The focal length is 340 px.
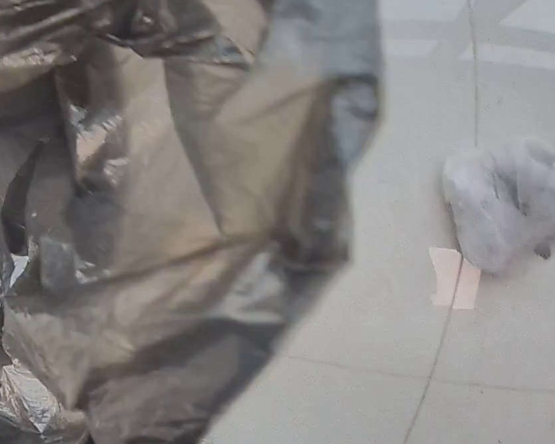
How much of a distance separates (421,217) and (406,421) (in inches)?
8.26

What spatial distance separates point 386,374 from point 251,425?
6.55 inches

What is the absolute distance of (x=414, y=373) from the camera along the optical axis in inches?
13.41

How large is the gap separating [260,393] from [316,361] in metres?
0.078

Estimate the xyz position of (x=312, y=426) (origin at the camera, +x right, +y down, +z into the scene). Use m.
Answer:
(0.053, 0.225, 0.371)

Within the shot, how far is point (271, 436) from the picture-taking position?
0.383 metres

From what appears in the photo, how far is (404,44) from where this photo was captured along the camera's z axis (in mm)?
291

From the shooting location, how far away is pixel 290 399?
0.369 m

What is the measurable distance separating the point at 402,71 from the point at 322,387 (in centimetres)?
30.6

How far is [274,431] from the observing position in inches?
14.97

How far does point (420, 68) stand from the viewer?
29.3 centimetres

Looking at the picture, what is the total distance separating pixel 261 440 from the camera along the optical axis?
0.387 meters

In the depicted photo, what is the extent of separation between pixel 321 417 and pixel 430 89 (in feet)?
1.095

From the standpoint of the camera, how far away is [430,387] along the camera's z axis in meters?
0.340

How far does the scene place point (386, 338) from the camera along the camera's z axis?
34.0 cm

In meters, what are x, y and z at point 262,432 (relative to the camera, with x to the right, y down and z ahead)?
(-0.003, 0.248, 0.384)

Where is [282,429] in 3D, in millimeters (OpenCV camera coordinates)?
(20, 236, 378)
